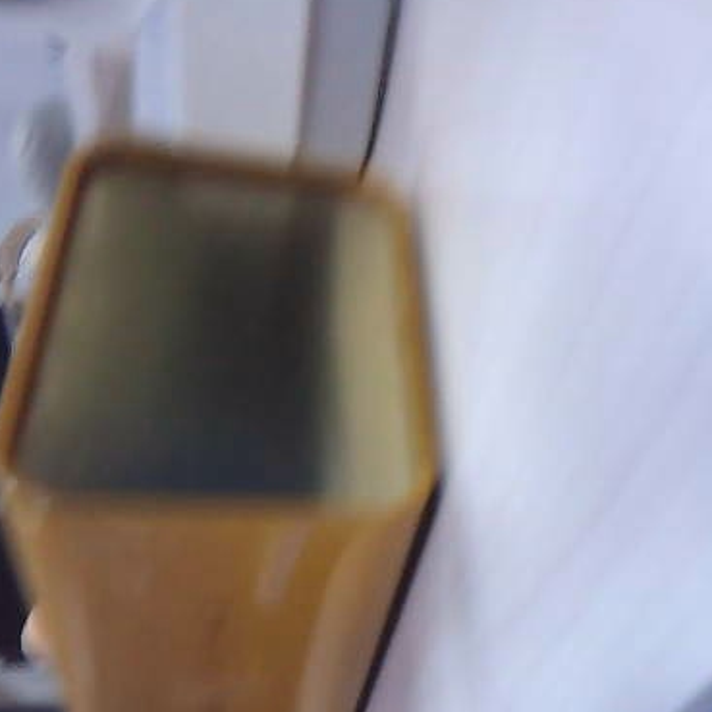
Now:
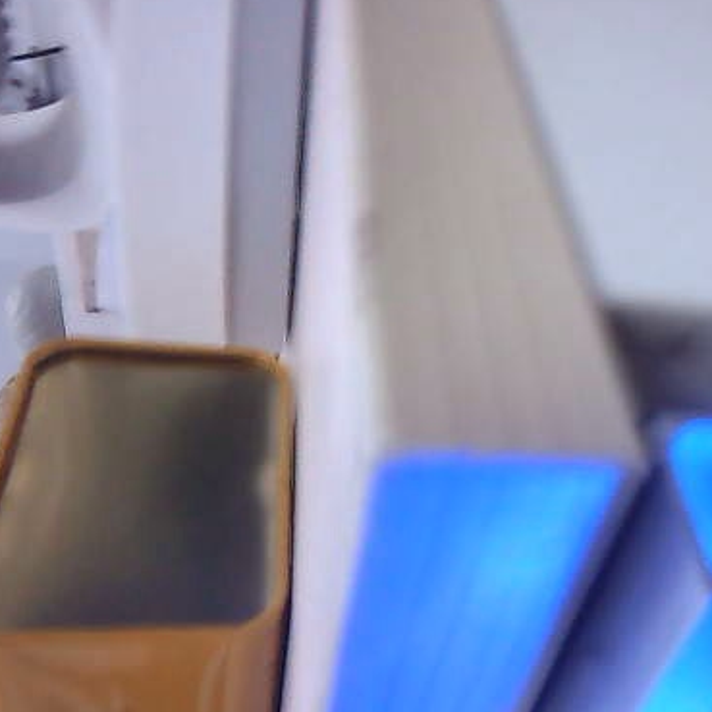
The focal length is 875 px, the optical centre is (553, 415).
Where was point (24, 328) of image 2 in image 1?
[32, 166]
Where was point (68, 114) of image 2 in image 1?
out of view
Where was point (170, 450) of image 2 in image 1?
[260, 287]
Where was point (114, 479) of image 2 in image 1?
[193, 319]
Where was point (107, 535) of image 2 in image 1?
[190, 390]
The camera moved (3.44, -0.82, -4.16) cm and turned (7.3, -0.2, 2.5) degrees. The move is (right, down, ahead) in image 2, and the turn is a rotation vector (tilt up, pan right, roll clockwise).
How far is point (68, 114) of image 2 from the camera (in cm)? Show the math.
Same point in image 1: out of view, so can't triangulate
Depth ≈ 32.8 cm
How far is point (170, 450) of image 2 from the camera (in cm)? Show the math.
Same point in image 1: (260, 287)
Lens distortion: small
Corrected for the turn = (260, 287) rotated by (-7.3, 0.2, -2.5) degrees = (263, 412)
Shift in x = 263 - 170 = 93 px
Pixels from centre = 263 - 553 = -290 px
Depth = (focal length · move right - pixels from centre · move ahead) / shift = (875 · 3.44 - (-290) · (-4.16)) / 93 = (3010 - 1206.4) / 93 = 1803.6 / 93 = 19.4 cm
